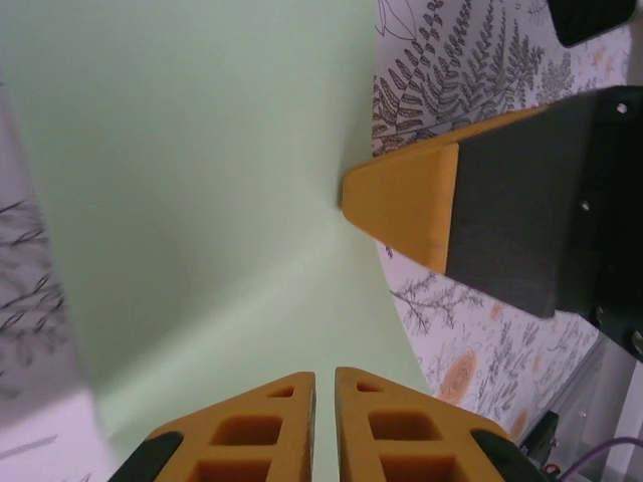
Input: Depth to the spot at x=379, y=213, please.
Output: About 11.8 cm
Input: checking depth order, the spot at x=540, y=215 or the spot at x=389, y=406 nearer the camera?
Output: The spot at x=389, y=406
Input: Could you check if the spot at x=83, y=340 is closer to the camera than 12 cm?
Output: Yes
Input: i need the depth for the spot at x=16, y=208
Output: About 7.4 cm
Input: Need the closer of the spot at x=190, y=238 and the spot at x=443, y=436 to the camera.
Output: The spot at x=443, y=436
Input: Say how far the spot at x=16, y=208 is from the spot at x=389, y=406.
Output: About 7.9 cm
